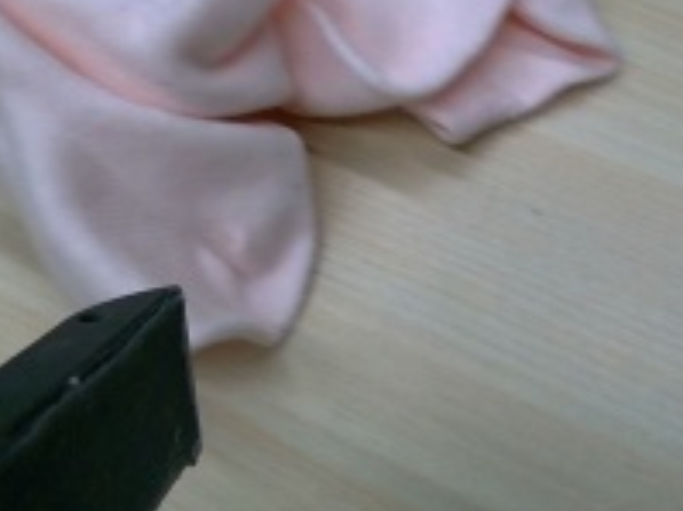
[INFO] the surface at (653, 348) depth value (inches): 5.3
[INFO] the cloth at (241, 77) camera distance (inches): 5.8
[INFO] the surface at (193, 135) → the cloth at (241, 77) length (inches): 0.6
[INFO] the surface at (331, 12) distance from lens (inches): 6.3
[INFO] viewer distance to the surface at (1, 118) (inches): 5.7
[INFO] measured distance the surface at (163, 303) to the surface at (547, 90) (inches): 4.3
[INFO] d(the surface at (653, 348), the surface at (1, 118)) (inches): 4.9
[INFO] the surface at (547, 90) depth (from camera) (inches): 6.4
